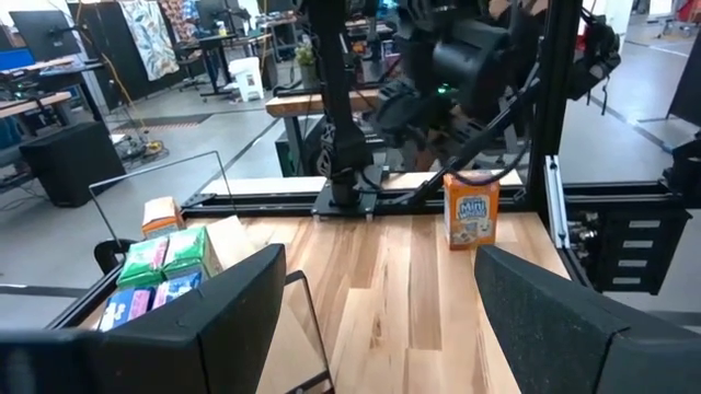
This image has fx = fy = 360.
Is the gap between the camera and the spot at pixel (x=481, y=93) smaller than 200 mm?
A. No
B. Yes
A
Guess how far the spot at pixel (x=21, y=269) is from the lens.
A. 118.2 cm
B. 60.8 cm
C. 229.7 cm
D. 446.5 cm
C
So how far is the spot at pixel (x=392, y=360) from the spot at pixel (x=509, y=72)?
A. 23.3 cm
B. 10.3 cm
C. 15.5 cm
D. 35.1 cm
D
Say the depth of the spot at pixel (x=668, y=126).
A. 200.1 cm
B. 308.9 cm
B
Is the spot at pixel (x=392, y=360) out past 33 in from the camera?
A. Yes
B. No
B
